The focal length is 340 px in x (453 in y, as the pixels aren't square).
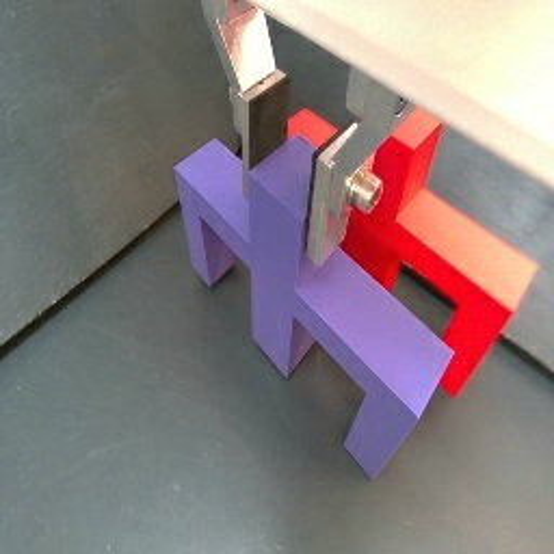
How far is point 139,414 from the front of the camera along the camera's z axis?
19.9 centimetres

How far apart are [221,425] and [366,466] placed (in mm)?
82

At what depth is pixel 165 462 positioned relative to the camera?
0.185 metres

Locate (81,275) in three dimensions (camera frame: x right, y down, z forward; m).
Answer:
(-0.133, -0.002, 0.237)

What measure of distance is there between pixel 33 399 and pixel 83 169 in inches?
4.70

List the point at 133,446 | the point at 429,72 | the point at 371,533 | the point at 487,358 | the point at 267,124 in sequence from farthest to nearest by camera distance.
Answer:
the point at 487,358
the point at 133,446
the point at 371,533
the point at 267,124
the point at 429,72

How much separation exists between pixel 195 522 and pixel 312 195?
0.135 meters

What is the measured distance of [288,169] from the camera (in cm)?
15.0

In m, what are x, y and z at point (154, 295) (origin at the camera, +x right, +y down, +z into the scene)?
(-0.083, 0.009, 0.242)

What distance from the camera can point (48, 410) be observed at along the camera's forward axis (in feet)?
0.655

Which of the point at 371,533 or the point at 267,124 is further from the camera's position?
the point at 371,533

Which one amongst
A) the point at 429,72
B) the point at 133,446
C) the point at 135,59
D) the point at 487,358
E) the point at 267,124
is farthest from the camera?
the point at 135,59

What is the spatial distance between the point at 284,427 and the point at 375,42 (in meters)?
0.161

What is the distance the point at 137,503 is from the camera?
0.574 feet

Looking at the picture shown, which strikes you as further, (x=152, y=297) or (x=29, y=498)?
(x=152, y=297)

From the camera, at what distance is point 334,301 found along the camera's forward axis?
161 mm

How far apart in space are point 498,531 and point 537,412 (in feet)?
0.210

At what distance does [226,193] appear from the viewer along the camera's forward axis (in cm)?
19.5

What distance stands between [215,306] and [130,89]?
0.471 ft

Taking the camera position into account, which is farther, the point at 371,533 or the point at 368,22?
the point at 371,533

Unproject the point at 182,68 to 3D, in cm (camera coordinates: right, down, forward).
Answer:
(-7.4, -13.3, 28.3)

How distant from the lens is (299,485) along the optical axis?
180mm

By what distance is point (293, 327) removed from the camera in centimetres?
18.5
